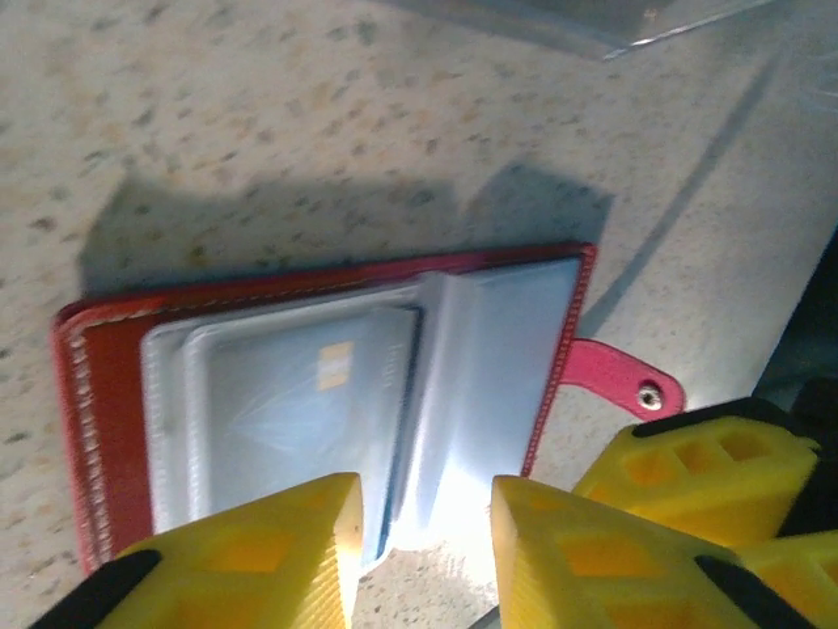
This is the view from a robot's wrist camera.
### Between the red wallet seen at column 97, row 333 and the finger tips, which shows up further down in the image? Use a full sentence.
The finger tips are further down in the image.

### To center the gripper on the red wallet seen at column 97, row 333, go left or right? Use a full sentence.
From the hand's current position, the red wallet seen at column 97, row 333 is to the left.

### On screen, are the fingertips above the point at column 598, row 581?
Yes.

